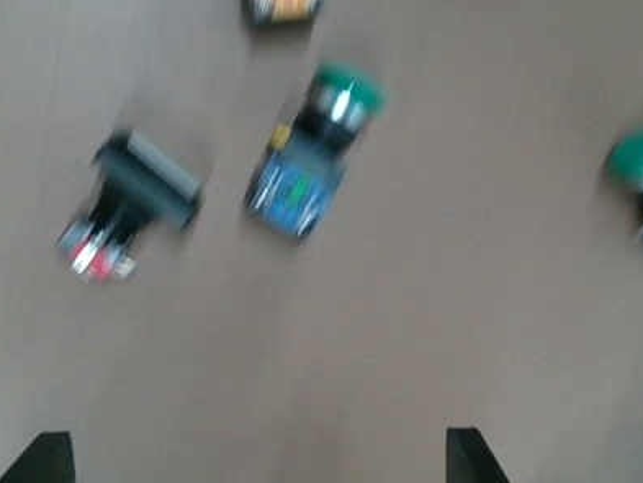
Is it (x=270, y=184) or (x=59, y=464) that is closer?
(x=59, y=464)

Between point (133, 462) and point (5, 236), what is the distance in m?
0.128

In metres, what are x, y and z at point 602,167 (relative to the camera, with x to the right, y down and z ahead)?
(0.164, -0.043, 0.373)

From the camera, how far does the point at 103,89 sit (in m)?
0.290

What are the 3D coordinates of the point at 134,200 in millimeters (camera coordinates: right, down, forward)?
(-81, -18, 272)

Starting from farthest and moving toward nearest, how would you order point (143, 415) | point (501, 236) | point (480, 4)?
point (501, 236)
point (480, 4)
point (143, 415)

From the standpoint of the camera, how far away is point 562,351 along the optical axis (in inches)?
15.01

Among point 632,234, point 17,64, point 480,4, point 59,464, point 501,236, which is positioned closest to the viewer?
point 59,464

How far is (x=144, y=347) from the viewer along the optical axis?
31.2cm

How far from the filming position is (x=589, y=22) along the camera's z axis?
0.358 metres

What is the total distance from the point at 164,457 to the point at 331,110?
19.2cm

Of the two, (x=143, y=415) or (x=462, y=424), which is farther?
(x=462, y=424)

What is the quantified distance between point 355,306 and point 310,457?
0.085m

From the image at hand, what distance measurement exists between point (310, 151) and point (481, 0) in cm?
13.6

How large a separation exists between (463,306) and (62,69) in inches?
9.51

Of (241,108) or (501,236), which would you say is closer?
(241,108)

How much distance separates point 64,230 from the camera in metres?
0.286

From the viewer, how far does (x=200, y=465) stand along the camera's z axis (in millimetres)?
328

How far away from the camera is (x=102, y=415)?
12.22 inches

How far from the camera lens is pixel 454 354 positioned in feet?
1.185

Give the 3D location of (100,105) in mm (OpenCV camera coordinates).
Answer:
(-104, -64, 291)

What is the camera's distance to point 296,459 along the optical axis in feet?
1.124

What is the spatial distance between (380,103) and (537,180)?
0.388 ft
